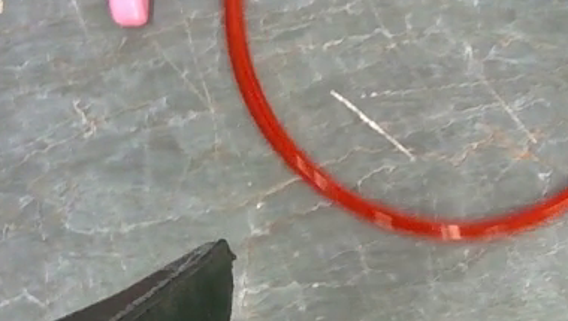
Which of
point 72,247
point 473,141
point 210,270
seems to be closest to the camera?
point 210,270

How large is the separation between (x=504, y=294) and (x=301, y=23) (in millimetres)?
221

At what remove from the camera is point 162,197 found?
1.322 ft

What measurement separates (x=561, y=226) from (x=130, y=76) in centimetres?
29.0

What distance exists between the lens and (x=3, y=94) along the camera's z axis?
0.413m

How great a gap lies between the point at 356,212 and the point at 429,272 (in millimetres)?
60

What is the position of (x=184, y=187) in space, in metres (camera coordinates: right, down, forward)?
(-0.055, 0.016, 0.404)

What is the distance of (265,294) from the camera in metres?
0.391

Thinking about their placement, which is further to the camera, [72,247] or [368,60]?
[368,60]

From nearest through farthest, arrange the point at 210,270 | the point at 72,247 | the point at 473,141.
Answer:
the point at 210,270 < the point at 72,247 < the point at 473,141

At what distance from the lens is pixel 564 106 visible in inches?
16.96

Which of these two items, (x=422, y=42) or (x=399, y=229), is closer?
(x=399, y=229)

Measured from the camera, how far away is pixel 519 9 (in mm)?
447

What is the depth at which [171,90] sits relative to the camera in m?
0.418

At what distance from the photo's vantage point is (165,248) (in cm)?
39.5

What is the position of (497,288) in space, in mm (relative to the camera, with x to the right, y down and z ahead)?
(136, 83, 398)

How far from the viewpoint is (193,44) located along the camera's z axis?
426 mm

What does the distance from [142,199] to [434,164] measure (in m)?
0.178

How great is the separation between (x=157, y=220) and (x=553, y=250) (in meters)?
0.250

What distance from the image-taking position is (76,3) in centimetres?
42.9

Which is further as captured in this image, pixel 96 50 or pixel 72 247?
pixel 96 50

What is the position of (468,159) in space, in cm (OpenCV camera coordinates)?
(12.3, -0.1, 41.8)

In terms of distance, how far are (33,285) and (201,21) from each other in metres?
0.181
